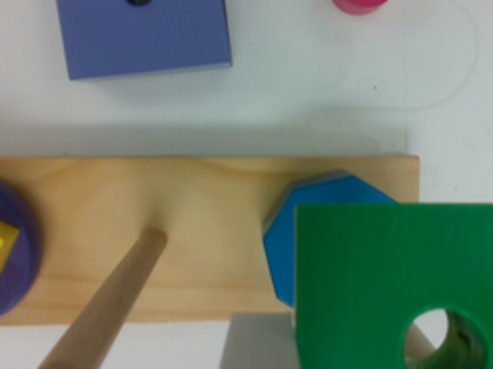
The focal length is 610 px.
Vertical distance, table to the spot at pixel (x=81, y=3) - 1.1 inches.
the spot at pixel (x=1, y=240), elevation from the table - 2.2 inches.
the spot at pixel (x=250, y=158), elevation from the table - 0.7 inches.
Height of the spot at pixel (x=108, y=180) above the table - 0.7 inches.
